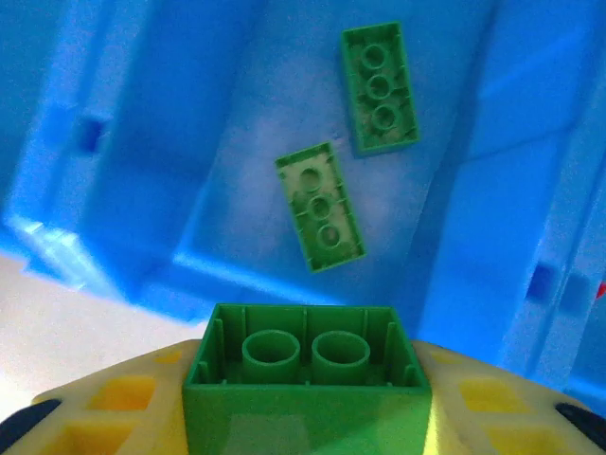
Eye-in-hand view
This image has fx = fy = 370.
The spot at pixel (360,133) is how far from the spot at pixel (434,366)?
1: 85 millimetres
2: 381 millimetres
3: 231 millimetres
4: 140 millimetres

4

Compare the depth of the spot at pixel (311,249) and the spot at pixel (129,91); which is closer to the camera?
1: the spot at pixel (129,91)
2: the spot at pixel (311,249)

1

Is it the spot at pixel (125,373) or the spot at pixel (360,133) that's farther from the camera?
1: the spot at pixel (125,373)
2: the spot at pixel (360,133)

2

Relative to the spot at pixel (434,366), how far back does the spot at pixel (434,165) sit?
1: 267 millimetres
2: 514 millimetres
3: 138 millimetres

3

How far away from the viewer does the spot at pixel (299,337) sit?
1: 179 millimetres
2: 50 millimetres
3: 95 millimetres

3

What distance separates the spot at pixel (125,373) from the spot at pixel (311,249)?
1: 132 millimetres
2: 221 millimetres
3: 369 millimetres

1

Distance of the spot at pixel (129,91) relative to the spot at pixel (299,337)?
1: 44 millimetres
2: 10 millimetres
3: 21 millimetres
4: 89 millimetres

4

